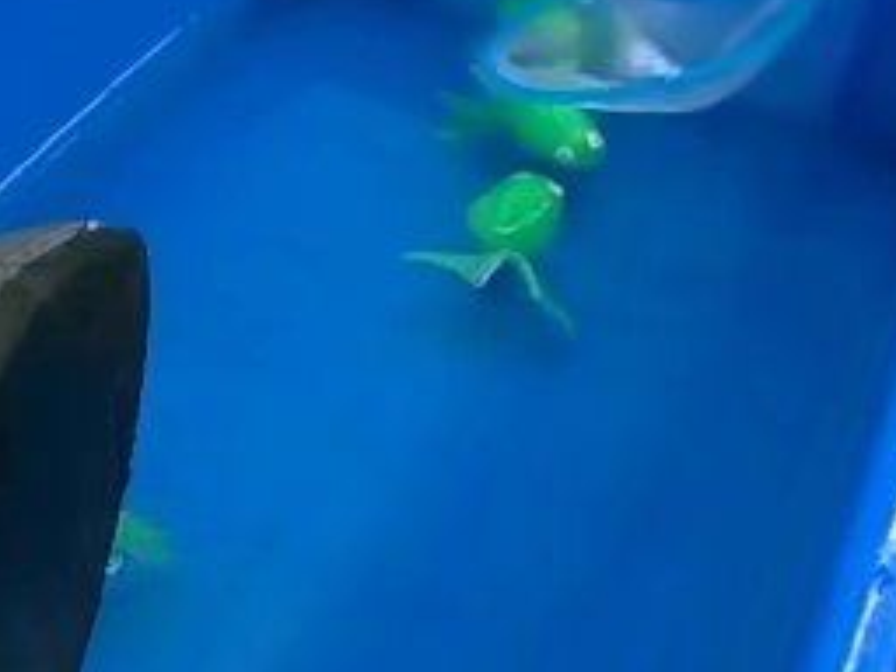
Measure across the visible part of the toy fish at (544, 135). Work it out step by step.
Real size ≈ 3.4 cm
Edges: (450, 125), (603, 142)
Size in the image = √((603 − 450)² + (142 − 125)²) = 154 px
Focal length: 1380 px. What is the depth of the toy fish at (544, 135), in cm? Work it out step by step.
Distance from the camera = focal length × real size ÷ size in the image = 1380 × 3.4 ÷ 154 = 30.5 cm
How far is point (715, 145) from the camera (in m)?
0.303
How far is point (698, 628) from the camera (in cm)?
21.5
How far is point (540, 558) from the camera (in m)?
0.221
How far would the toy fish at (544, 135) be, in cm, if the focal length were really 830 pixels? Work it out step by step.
Distance from the camera = focal length × real size ÷ size in the image = 830 × 3.4 ÷ 154 = 18.3 cm
